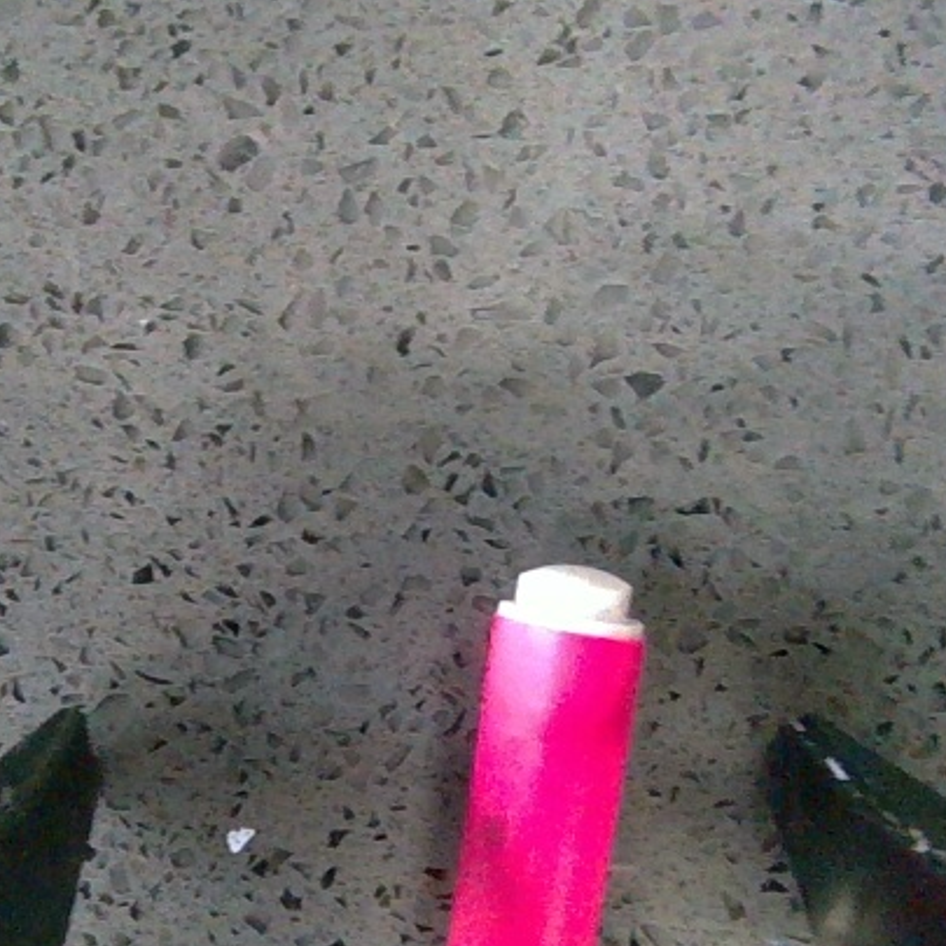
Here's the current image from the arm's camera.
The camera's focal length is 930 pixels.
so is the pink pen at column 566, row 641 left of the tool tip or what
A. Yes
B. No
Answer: B
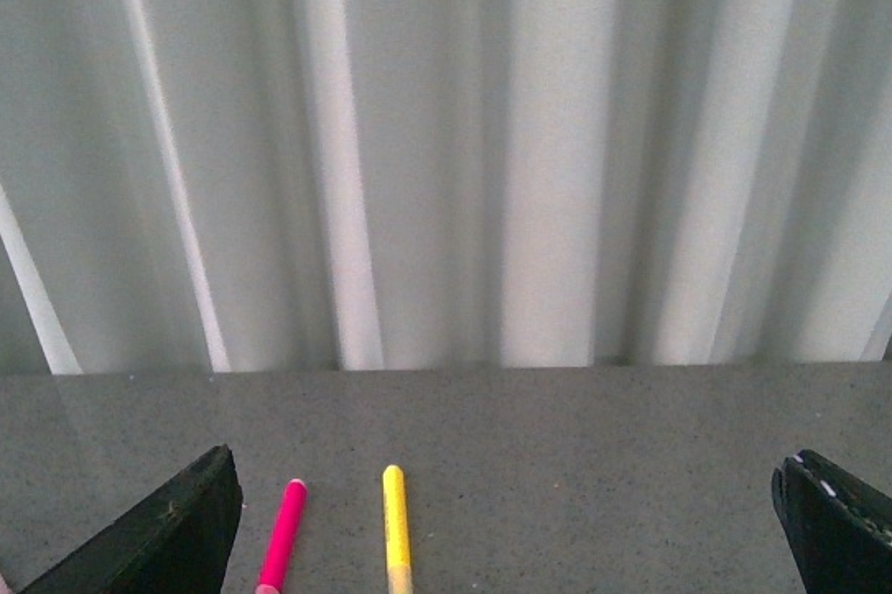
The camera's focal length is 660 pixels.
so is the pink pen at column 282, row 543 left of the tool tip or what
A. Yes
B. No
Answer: A
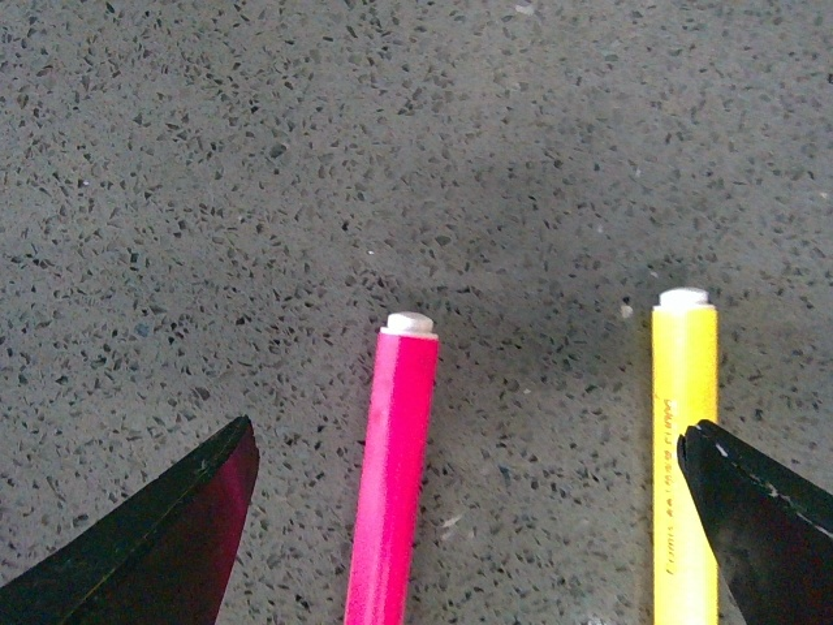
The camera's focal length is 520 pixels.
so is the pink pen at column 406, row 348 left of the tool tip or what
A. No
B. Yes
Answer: B
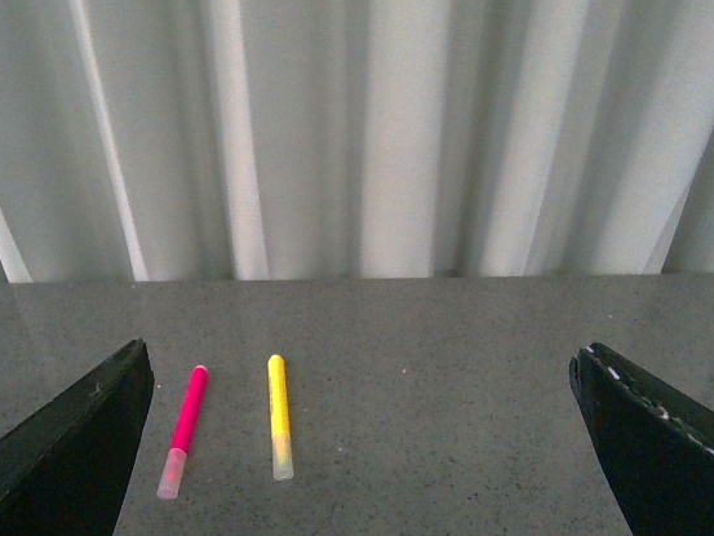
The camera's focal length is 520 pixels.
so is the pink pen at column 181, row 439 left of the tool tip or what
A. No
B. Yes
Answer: B
